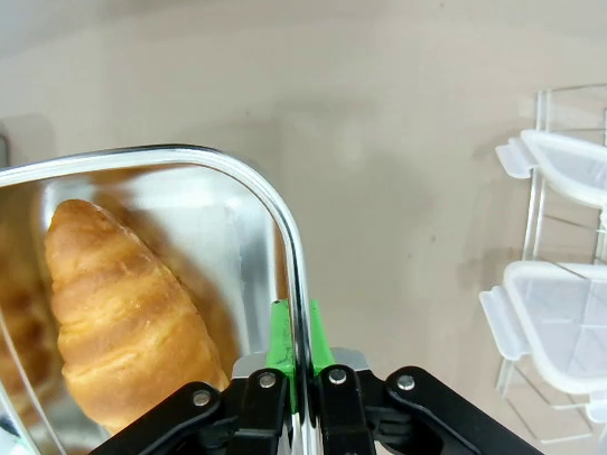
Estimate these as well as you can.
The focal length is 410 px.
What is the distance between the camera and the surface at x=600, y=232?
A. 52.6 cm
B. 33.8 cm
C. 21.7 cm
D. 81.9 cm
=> B.
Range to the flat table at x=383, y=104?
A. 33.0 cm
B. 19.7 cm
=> A.
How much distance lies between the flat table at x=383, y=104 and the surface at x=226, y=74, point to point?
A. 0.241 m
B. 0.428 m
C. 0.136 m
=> C.
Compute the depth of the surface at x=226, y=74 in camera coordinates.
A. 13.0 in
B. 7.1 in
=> A.
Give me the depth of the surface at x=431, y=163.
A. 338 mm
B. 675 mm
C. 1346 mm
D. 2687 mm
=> A.
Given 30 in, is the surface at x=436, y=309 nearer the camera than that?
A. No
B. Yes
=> B.
